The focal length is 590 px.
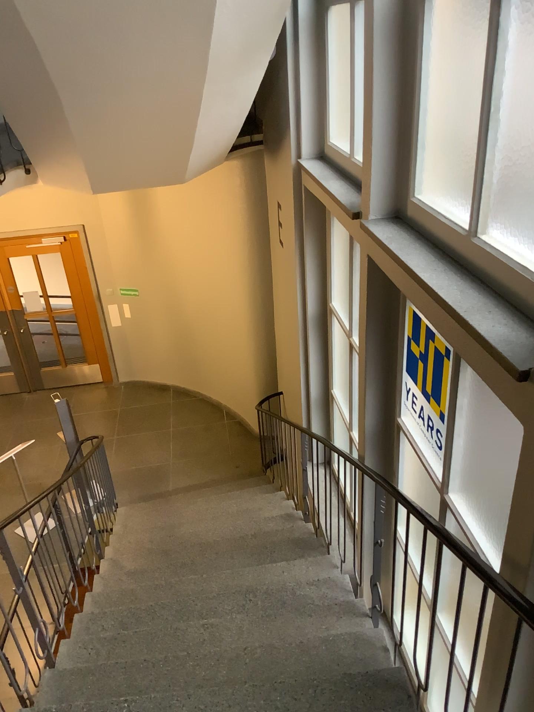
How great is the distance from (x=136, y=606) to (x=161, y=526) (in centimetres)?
147

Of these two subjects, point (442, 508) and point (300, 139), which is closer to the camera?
point (442, 508)

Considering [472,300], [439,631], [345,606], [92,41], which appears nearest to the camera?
[472,300]

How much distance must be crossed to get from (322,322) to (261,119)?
1.75m

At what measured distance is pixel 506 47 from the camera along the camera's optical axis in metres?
1.89

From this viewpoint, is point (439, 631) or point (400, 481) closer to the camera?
point (439, 631)

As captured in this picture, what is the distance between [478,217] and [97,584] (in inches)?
126

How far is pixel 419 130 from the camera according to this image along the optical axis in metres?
2.58

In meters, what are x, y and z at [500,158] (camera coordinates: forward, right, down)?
(2.04, 0.81, -0.65)

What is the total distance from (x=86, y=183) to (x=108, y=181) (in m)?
0.17

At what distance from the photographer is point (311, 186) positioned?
4.19 metres

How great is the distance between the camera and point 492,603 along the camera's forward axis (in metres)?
1.97

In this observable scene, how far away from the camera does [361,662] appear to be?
2.56 metres

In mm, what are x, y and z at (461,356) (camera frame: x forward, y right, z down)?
(1938, 644, 25)

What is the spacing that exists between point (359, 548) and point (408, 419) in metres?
0.75

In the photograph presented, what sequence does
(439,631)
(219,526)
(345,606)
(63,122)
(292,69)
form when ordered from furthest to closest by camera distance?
(219,526) > (292,69) > (63,122) > (345,606) > (439,631)

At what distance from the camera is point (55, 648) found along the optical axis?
301 centimetres

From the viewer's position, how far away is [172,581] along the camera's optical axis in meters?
3.78

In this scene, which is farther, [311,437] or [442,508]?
[311,437]

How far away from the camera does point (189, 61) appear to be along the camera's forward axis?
113 inches

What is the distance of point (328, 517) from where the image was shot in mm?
4039

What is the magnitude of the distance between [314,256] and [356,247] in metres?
1.61

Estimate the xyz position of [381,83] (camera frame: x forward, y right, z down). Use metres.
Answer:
(2.61, 0.51, -1.17)
